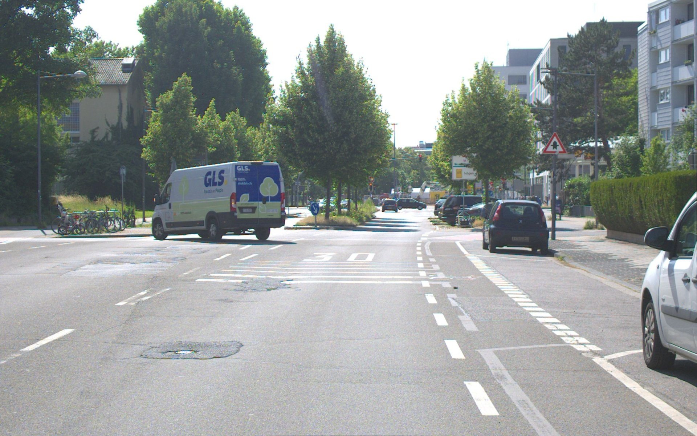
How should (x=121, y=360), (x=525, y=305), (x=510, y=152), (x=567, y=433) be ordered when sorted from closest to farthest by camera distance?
(x=567, y=433) < (x=121, y=360) < (x=525, y=305) < (x=510, y=152)

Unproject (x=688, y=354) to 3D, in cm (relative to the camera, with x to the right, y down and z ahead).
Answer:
(280, 114, 1019)

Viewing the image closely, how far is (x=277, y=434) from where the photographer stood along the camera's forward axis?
7.95m

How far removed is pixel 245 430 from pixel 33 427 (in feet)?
4.58

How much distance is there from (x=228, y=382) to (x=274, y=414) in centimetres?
148

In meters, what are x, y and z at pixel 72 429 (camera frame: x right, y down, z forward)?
(-1.77, 1.39, 8.08)

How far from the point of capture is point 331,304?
17184 millimetres

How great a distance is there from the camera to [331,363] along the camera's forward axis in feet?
37.1

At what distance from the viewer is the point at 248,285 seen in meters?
20.5

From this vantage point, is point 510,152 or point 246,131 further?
point 246,131

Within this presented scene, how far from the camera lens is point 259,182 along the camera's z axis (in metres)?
39.8

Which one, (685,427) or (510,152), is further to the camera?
(510,152)

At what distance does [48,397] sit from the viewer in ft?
30.6

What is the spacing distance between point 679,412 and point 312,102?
53.5 meters

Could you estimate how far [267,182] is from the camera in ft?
131

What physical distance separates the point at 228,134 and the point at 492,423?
54.9m

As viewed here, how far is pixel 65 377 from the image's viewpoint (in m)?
10.3

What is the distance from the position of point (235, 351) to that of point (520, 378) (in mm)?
2979

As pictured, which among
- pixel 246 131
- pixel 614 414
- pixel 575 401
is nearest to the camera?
pixel 614 414

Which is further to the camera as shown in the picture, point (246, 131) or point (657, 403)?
point (246, 131)

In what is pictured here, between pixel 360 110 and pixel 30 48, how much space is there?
2528 centimetres

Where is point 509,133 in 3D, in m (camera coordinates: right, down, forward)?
(7.93, -3.88, 60.46)

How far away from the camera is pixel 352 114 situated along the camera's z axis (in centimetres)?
6069
